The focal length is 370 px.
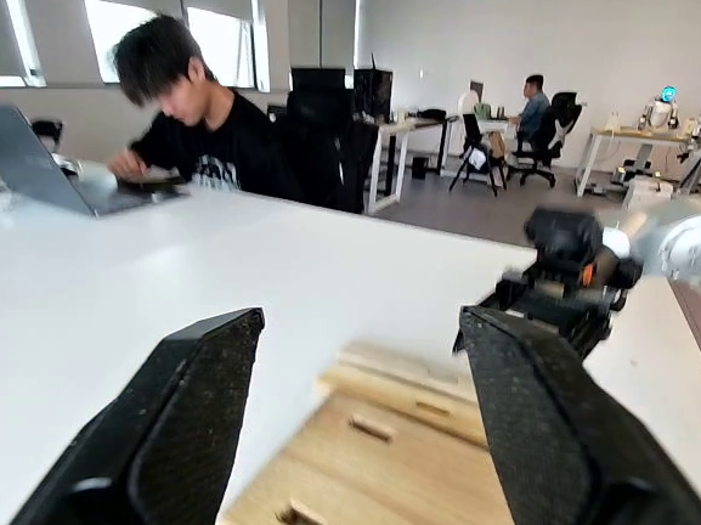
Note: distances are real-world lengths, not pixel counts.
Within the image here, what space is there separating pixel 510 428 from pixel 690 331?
591 mm

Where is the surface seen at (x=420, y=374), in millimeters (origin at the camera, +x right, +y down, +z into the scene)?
(72, 115, 367)

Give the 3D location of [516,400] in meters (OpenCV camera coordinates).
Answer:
(0.031, 0.026, 0.067)

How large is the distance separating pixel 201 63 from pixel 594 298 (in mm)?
972

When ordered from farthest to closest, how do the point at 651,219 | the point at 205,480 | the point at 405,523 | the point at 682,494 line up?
the point at 651,219
the point at 405,523
the point at 205,480
the point at 682,494

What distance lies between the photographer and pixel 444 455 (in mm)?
263

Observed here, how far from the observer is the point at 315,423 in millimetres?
278

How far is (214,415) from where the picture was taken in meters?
0.07

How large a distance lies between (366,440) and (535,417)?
0.23m

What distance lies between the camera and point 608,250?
0.858 ft

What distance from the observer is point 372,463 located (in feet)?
0.82

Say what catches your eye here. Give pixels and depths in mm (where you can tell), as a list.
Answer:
- slotted seat board (369,484): 237 mm
- open laptop (12,142)
- white table (84,308)

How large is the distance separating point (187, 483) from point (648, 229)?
0.35 meters

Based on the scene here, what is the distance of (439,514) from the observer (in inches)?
8.76

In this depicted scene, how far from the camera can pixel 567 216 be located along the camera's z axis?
0.23 meters

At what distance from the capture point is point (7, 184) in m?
0.82

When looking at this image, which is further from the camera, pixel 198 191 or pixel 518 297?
pixel 198 191
